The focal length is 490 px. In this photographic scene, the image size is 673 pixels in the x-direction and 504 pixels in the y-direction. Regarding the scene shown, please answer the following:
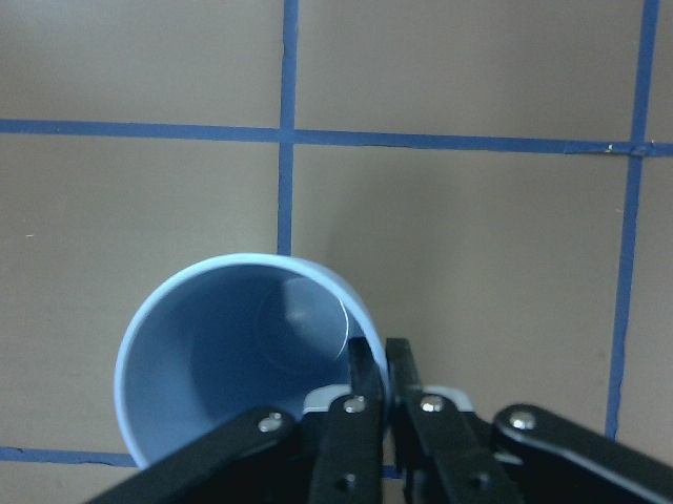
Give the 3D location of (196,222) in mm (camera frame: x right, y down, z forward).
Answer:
(-104, -20, 344)

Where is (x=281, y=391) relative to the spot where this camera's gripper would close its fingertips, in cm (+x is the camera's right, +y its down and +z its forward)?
(-4.1, 2.8, 7.1)

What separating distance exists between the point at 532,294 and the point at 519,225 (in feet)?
0.16

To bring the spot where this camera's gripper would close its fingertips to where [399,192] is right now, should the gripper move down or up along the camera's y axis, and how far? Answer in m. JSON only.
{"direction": "up", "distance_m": 0.079}

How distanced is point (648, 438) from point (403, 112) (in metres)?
0.29

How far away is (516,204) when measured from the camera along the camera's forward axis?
34.1cm

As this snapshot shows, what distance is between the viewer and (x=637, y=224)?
34.1 centimetres

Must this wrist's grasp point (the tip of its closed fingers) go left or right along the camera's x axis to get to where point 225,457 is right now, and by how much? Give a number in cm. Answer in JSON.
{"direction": "left", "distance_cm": 3.5}

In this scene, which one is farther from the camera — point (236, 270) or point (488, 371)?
point (488, 371)

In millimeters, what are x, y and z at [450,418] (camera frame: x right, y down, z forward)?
(23, 37, 107)

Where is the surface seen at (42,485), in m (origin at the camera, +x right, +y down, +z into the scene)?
(-0.222, 0.173, 0.359)

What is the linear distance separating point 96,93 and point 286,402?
0.26 metres

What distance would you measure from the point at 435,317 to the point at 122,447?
0.25 m

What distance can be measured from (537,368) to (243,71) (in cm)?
29.2

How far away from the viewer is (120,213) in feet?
1.13

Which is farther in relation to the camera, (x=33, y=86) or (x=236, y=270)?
(x=33, y=86)

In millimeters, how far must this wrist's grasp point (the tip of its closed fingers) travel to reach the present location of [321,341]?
100

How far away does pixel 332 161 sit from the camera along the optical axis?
1.115 ft

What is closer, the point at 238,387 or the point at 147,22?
the point at 238,387

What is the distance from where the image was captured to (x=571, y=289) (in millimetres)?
344

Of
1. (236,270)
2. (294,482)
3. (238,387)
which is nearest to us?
(294,482)

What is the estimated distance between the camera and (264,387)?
227 mm

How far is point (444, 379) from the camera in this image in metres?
0.35

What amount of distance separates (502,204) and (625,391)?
0.16 m

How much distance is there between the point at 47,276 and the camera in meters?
0.35

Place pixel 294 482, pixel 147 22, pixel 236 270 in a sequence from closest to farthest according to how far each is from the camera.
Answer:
pixel 294 482
pixel 236 270
pixel 147 22

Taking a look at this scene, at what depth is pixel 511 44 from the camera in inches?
13.11
